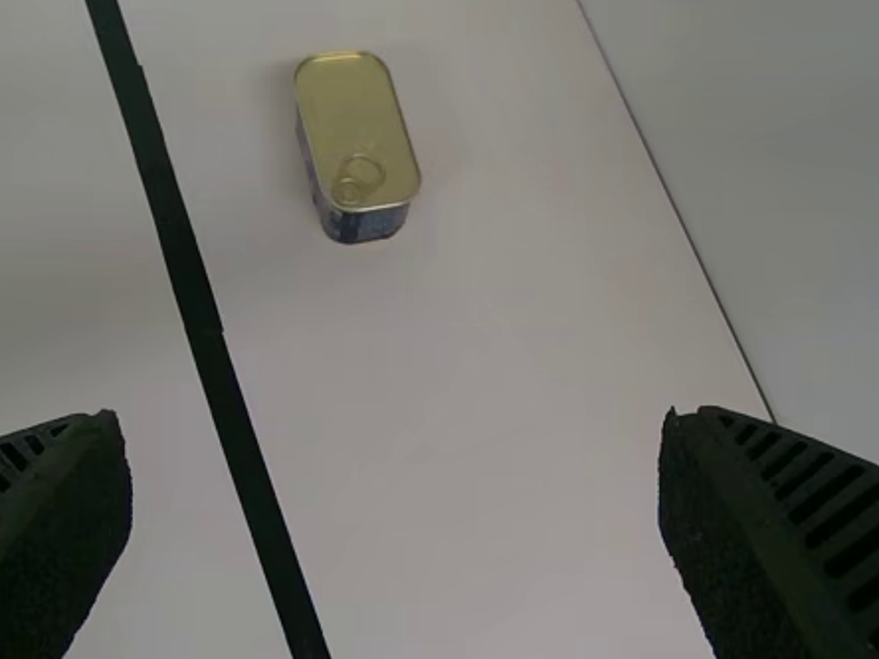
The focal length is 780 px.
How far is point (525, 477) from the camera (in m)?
0.440
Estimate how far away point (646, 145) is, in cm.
52.9
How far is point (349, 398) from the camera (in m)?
0.433
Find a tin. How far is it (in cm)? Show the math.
Position in the image: (355, 133)
Opposite edges: (334, 52), (379, 238)
Size in the image = √((379 − 334)² + (238 − 52)²) = 191 px
Real size ≈ 10.8 cm
Distance from the camera = focal length × real size ÷ size in the image = 780 × 10.8 ÷ 191 = 44.1 cm
